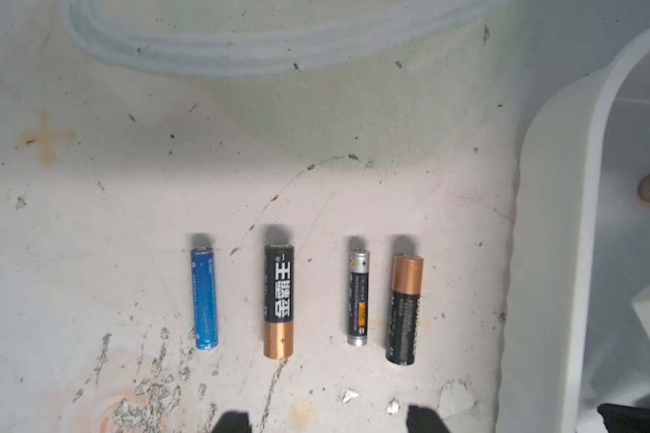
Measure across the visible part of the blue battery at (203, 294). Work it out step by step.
True span ≈ 4.4 cm
Endpoints: (201, 247), (207, 349)
Apparent span = √((207 - 201)² + (349 - 247)²) = 102 px
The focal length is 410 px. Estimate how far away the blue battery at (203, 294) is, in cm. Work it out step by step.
Distance = focal length · true span / apparent span = 410 · 4.4 / 102 = 17.7 cm
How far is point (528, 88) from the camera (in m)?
0.209
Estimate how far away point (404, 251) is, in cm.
20.7
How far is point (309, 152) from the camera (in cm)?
20.1
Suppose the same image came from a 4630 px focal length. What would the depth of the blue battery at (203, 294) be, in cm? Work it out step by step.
Distance = focal length · true span / apparent span = 4630 · 4.4 / 102 = 199.7 cm
